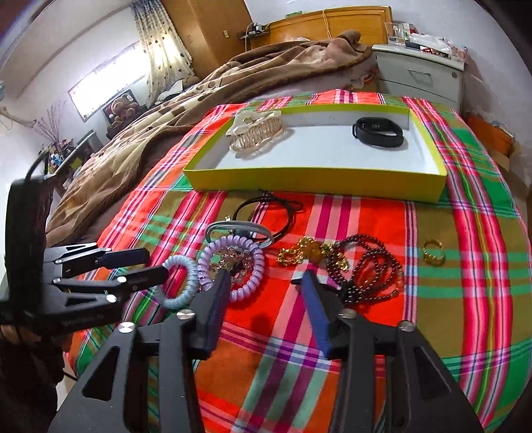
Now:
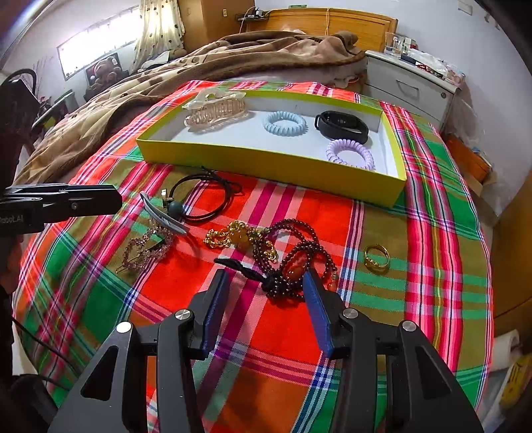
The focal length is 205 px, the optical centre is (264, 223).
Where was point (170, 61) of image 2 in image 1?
[185, 89]
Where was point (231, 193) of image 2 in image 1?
[293, 211]
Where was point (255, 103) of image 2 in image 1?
[289, 119]
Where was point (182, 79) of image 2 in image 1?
[206, 105]
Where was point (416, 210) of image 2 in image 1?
[459, 200]
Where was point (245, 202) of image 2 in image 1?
[308, 218]
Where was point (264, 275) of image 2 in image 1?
[338, 287]
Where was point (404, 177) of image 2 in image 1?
[445, 172]
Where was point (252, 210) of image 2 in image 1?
[317, 225]
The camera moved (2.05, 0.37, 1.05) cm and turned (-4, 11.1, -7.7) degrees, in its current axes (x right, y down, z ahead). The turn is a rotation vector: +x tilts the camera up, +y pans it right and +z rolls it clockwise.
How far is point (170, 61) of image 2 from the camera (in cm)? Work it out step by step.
In image 1: (185, 89)
Lens distortion: too large to triangulate
Depth by eye ≈ 154.8 cm
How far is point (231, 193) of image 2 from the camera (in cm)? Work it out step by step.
In image 1: (293, 211)
Lens distortion: small
Corrected for the turn = (293, 211) rotated by (4, -11.1, 7.7) degrees = (256, 198)
Shift in x = 256 − 231 = 25 px
Pixels from centre = 256 − 264 = -8 px
Depth = (focal length × move right − pixels from centre × move ahead) / shift = (205 × 2.05 − (-8) × 1.05) / 25 = (420.25 − (-8.4)) / 25 = 428.65 / 25 = 17.1 cm
